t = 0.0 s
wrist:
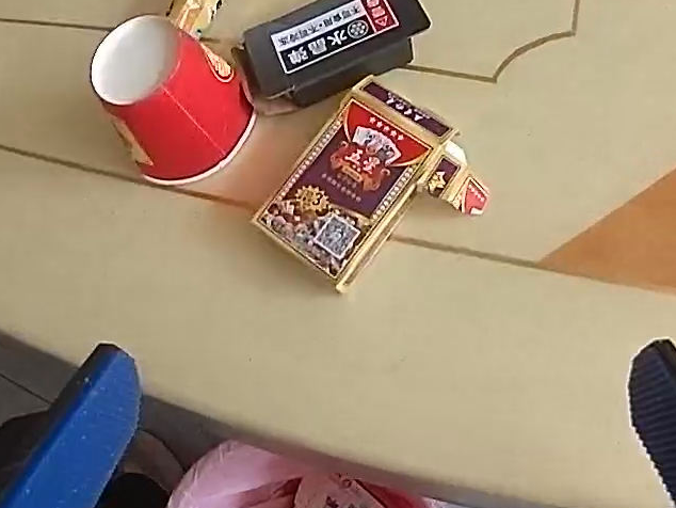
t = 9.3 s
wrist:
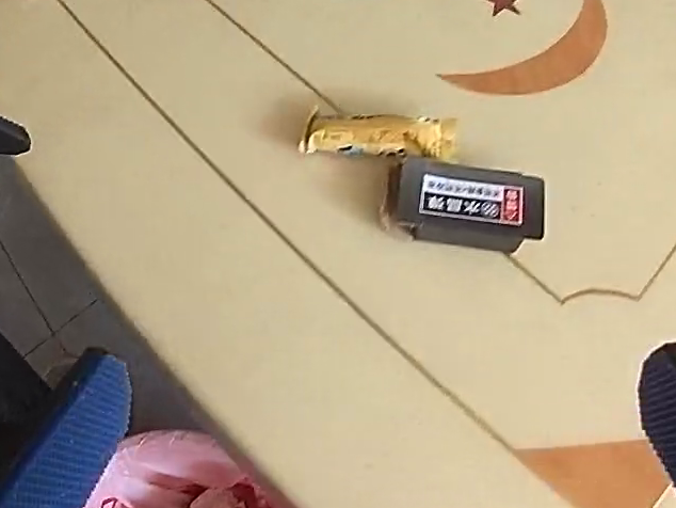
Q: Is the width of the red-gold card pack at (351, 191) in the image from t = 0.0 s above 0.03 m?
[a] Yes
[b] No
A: [a] Yes
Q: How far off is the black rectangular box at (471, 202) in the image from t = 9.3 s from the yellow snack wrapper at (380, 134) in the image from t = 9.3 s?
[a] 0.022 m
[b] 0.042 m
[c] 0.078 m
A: [c] 0.078 m
